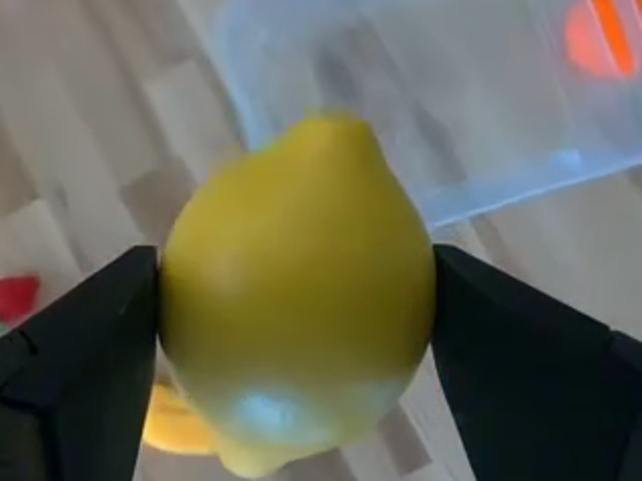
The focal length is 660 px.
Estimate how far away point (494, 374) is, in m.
0.083
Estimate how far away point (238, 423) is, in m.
0.096
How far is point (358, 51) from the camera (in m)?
0.393
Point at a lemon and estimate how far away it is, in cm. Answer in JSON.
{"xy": [295, 279], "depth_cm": 9.0}
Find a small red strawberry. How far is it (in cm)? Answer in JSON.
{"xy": [7, 299], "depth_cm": 39.5}
